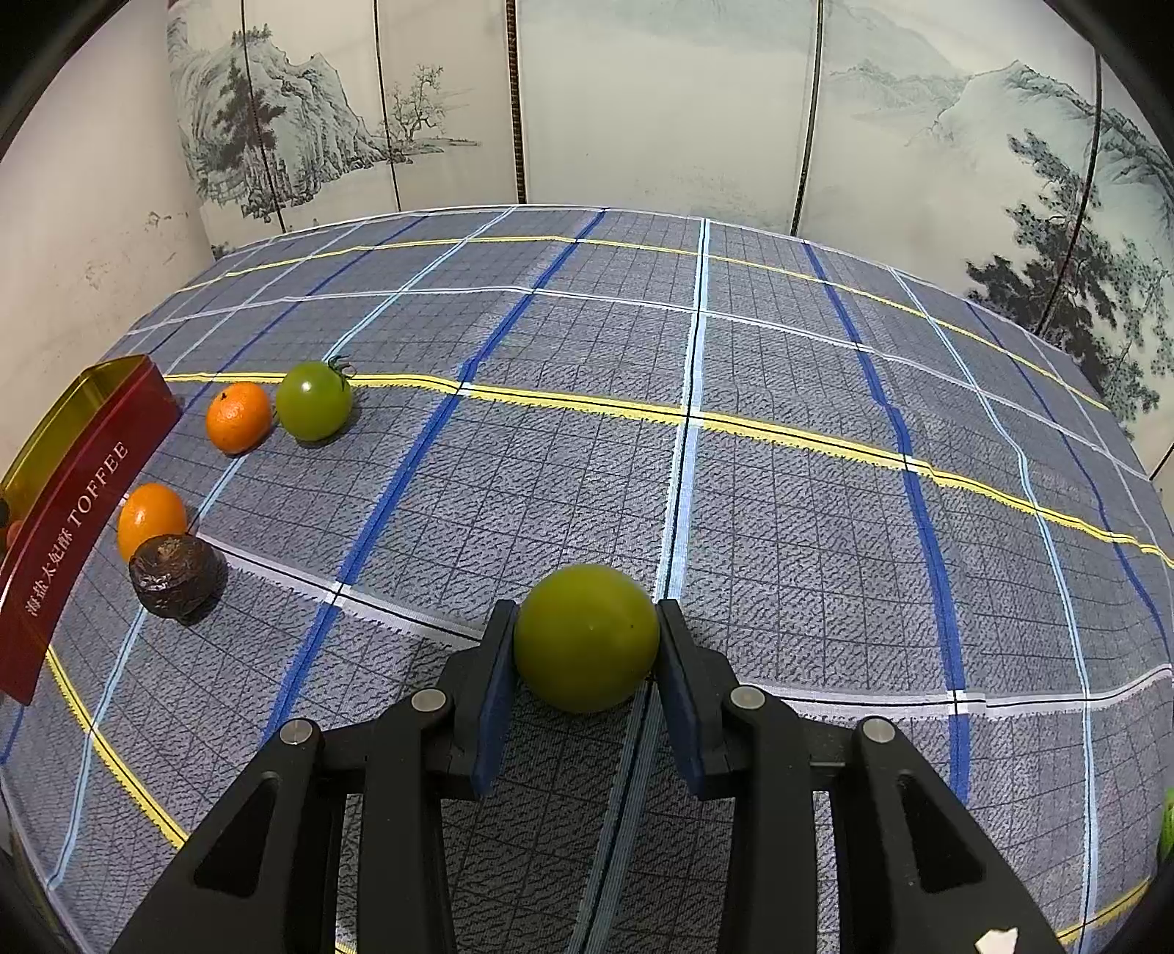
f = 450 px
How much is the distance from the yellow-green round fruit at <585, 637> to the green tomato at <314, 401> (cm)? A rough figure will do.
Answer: Around 15 centimeters, point to point.
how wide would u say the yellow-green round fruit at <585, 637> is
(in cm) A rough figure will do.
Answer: Best guess: 3 centimeters.
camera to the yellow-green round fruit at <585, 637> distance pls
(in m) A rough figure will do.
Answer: It's about 0.09 meters away.
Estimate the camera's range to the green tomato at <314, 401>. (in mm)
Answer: Its depth is about 162 millimeters.
